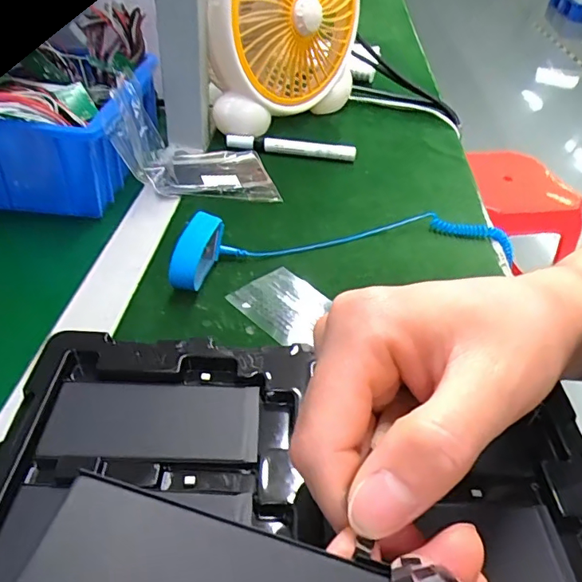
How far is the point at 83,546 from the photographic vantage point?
10.8 cm

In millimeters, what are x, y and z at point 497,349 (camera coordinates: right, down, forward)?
(61, 17, 150)

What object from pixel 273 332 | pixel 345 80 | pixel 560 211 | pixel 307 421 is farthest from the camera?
pixel 560 211

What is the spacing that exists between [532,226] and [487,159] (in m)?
0.22

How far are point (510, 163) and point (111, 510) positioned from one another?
51.46 inches

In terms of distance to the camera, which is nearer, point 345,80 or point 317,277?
point 317,277

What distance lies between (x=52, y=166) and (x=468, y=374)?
0.38 metres

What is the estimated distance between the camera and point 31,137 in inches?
15.30

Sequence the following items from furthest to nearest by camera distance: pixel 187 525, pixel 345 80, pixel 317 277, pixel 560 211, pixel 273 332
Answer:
pixel 560 211 → pixel 345 80 → pixel 317 277 → pixel 273 332 → pixel 187 525

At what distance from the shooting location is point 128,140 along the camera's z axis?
42.4cm

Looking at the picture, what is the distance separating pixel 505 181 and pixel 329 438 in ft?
3.94

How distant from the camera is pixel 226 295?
1.240ft

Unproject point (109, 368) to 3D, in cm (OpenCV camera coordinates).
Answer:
(-9.3, 4.0, 26.0)

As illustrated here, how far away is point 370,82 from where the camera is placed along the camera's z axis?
0.78 meters

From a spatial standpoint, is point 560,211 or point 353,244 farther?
point 560,211

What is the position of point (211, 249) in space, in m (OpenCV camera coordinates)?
(-0.062, -0.033, 0.395)

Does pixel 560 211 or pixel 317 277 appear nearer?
pixel 317 277

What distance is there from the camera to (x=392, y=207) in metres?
0.50

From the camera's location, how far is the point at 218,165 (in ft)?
1.69

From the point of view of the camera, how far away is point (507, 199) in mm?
1159

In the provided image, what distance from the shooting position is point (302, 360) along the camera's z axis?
0.887 feet

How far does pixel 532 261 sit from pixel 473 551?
115.6cm

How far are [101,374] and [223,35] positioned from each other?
0.44 metres
